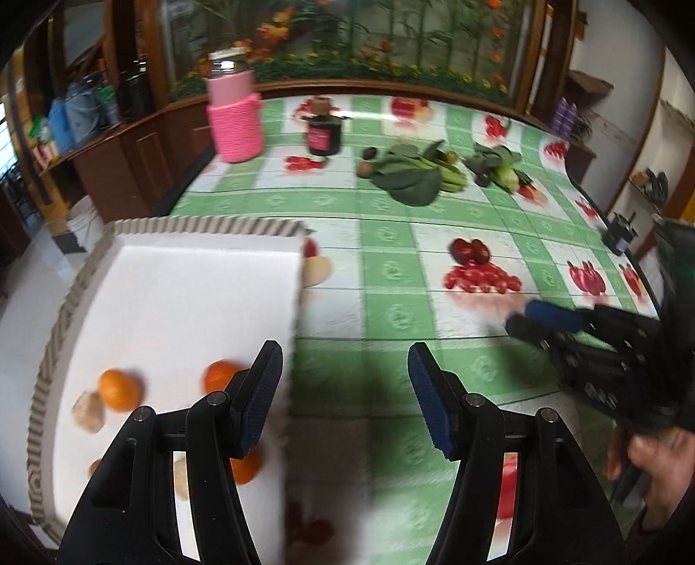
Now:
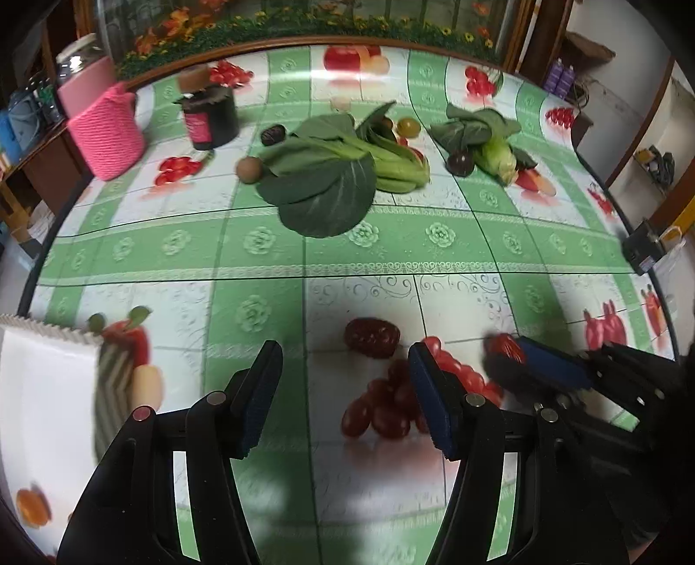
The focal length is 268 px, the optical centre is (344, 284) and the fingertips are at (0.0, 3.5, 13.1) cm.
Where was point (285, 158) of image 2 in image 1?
[388, 165]
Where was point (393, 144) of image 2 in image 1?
[446, 164]
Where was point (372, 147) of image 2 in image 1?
[436, 164]
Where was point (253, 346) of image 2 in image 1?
[390, 247]
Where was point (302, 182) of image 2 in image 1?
[401, 179]
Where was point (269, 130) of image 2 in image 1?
[369, 150]
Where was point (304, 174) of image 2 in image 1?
[401, 175]
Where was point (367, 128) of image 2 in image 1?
[431, 154]
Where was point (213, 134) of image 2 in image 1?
[331, 146]
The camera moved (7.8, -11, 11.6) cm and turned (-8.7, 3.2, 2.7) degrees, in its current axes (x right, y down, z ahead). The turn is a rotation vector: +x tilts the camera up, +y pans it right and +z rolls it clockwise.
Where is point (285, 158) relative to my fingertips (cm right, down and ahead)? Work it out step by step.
Match in image 1: (388, 165)
Lens distortion: too large to triangulate
Estimated depth ~ 18.6 cm
Right of the camera ~ -4.5 cm
Down from the camera ~ -9.6 cm
Offset = (right, down, depth) - fingertips = (-4.5, -9.6, 18.6) - (0.0, 3.5, 13.1) = (-4.5, -13.1, 5.5) cm
Is that point where the fingertips would close? no
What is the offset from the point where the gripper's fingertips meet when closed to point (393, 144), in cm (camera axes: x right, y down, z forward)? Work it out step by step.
Match in image 1: (446, 164)
Lens distortion: too large to triangulate
Estimated depth ~ 19.1 cm
Right of the camera ~ 3.9 cm
Down from the camera ~ -11.1 cm
Offset = (right, down, depth) - fingertips = (3.9, -11.1, 19.1) - (0.0, 3.5, 13.1) = (3.9, -14.6, 6.0) cm
Is that point where the fingertips would close? no
